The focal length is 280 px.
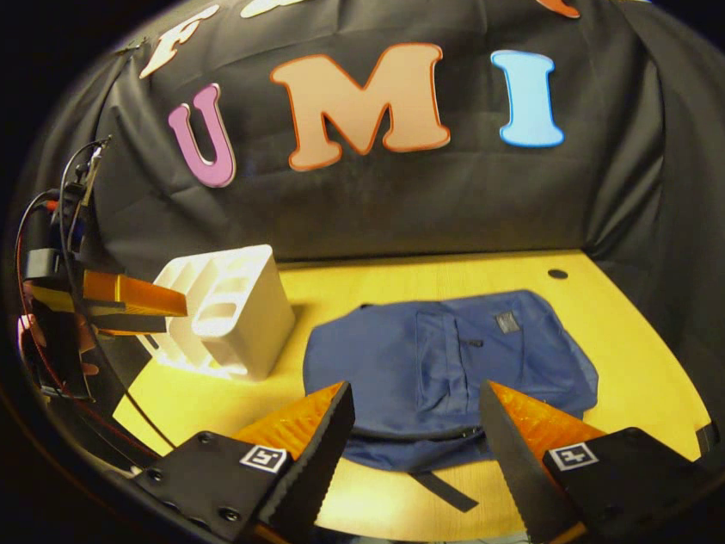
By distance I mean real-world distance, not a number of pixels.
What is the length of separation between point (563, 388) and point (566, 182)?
59.7 cm

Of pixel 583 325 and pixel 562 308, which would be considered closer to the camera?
pixel 583 325

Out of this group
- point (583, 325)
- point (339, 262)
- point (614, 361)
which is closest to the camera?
point (614, 361)

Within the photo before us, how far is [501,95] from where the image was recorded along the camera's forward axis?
17.61 inches

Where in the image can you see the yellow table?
[642, 361]

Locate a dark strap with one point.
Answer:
[444,490]

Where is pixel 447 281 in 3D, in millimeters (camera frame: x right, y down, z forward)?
(194, 26, 613)

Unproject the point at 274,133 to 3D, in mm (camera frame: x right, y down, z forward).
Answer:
(-211, -339, 524)

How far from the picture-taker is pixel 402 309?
1.430 feet

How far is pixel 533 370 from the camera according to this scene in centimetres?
27.9

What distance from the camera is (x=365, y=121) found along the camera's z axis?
0.506 meters

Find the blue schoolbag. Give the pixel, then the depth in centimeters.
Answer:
(452, 369), 31.1 centimeters

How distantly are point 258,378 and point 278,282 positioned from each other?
203mm

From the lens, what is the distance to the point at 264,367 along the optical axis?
0.434m

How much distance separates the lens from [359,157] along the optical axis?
0.561 meters

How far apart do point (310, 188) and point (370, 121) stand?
21.5 centimetres

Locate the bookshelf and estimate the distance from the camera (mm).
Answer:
[229, 309], 424 mm

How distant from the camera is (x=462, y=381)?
0.952 feet

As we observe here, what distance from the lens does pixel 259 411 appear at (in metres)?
0.375

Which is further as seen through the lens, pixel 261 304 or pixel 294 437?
pixel 261 304

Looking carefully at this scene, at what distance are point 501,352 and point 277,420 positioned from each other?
0.328m
